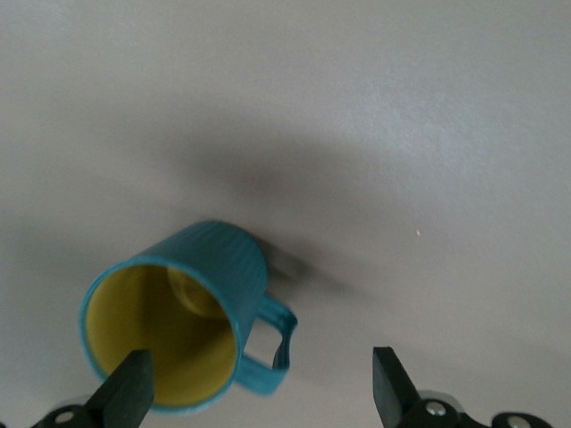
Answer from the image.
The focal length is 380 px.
Given the gripper's current pointing direction, how far ahead of the fingertips is the cup? No need to be exact. -> 11 cm.
How far left or right should I steer the arm to line up with the cup? No need to be exact. -> Left by 6 cm.
